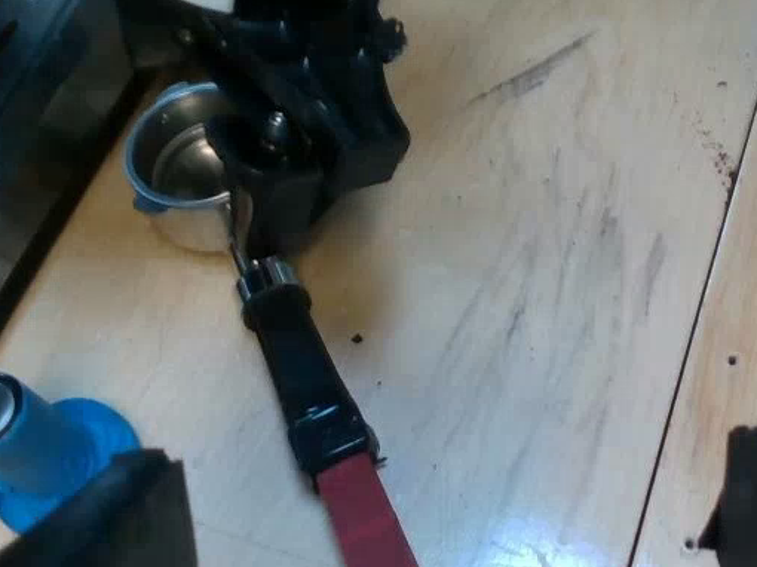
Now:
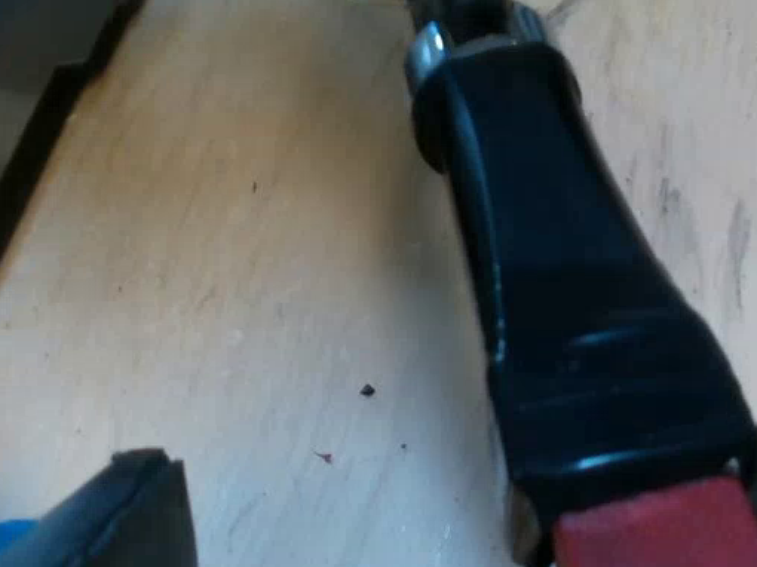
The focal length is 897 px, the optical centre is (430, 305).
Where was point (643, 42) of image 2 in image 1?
[608, 98]
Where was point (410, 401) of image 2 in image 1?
[387, 352]
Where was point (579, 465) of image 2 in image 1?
moved
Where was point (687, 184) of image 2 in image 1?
[623, 216]
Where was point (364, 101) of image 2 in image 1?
hidden
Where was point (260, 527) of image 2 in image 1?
[262, 430]
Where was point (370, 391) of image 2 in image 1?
[358, 340]
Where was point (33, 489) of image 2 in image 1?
[89, 380]
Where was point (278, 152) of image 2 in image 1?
hidden
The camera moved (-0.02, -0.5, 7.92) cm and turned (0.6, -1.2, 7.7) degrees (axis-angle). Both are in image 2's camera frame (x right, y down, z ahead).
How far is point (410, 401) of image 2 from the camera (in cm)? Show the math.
In image 1: (387, 352)
Lens distortion: small
Without the rotation = (387, 352) rotated by (-0.6, 1.2, -7.7) degrees = (413, 365)
Disparity in y = 365 - 401 = -36 px
Pixels from centre = 365 - 305 = 60 px
Depth = (focal length × move down - pixels from centre × move ahead) / disparity = (897 × (-0.5) - 60 × 7.92) / (-36) = (-448.5 - 475.2) / (-36) = -923.7 / (-36) = 25.7 cm
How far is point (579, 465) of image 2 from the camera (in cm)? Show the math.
In image 1: it moved, so can't triangulate
Estimated depth ≈ 10.2 cm
